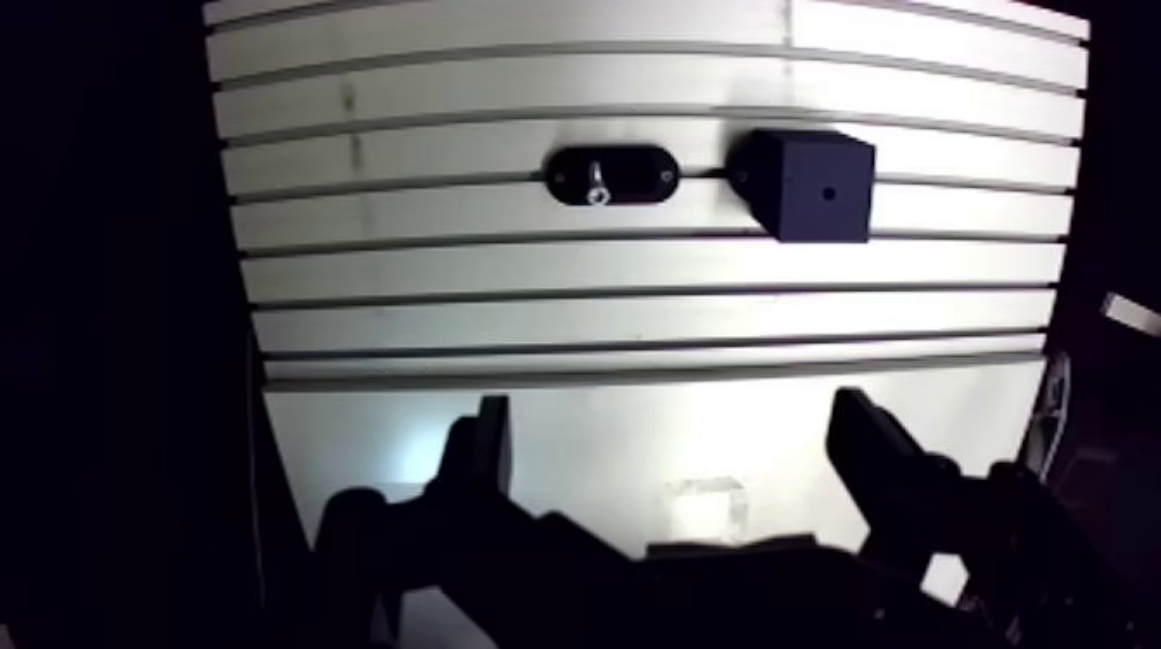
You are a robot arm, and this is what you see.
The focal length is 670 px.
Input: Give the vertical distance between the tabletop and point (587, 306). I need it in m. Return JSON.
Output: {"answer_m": 0.000}
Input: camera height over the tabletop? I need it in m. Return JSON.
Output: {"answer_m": 0.517}
